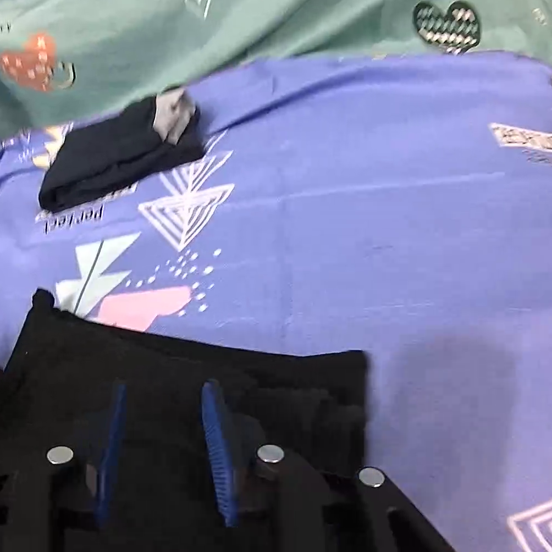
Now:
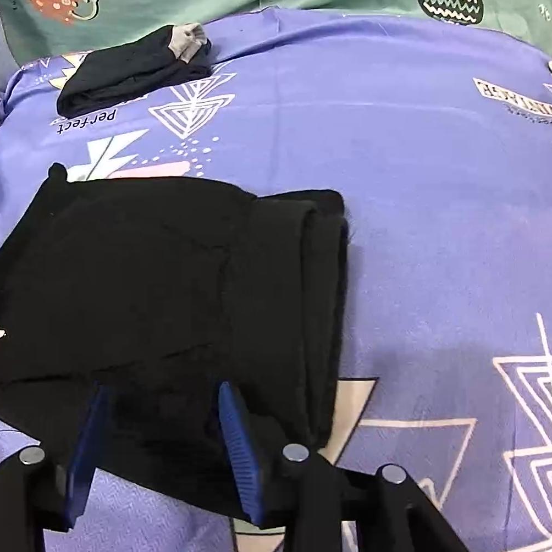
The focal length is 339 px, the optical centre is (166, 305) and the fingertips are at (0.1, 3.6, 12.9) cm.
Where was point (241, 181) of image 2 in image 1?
[250, 317]
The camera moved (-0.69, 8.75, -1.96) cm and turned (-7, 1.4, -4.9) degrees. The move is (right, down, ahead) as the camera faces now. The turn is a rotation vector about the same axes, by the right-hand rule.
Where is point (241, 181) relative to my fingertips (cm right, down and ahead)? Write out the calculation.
Same point in image 1: (250, 317)
Lens distortion: too large to triangulate
Depth by eye ≈ 25.9 cm
Right of the camera ≈ 6.1 cm
Down from the camera ≈ -10.1 cm
Offset = (right, down, depth) - fingertips = (6.1, -10.1, 25.9) - (0.1, 3.6, 12.9) = (6.0, -13.7, 13.0) cm
Between the fingers? no
